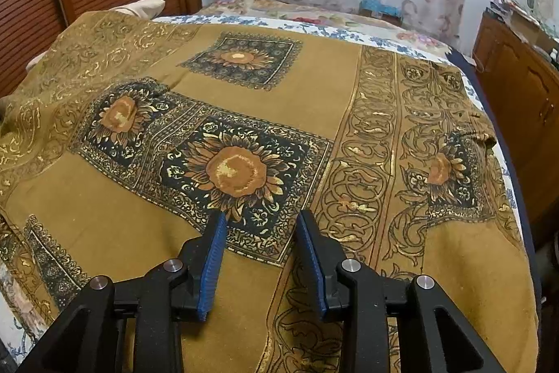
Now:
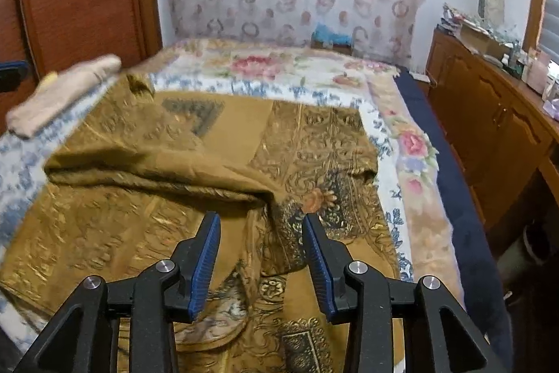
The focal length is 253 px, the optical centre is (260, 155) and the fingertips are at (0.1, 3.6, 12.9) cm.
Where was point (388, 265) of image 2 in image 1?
[523, 256]
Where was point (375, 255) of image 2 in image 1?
[508, 243]
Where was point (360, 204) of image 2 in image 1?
[488, 178]
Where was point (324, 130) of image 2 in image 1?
[425, 87]
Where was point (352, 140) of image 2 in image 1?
[458, 102]
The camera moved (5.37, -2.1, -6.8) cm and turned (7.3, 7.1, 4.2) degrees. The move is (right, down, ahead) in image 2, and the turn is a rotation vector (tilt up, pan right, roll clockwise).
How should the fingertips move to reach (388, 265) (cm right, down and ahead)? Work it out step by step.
In image 1: (523, 256)
Lens distortion: too large to triangulate
Depth ≈ 15.5 cm
Right of the camera ≈ 9.4 cm
Down from the camera ≈ 8.1 cm
Offset = (right, down, depth) − fingertips = (9.4, 8.1, 15.5) − (0.1, 3.6, 12.9) = (9.3, 4.5, 2.6) cm
Between the fingers? no
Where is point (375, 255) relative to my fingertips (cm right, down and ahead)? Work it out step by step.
In image 1: (508, 243)
Lens distortion: too large to triangulate
Depth ≈ 16.4 cm
Right of the camera ≈ 8.6 cm
Down from the camera ≈ 7.5 cm
Offset = (right, down, depth) − fingertips = (8.6, 7.5, 16.4) − (0.1, 3.6, 12.9) = (8.5, 3.9, 3.5) cm
Between the fingers? no
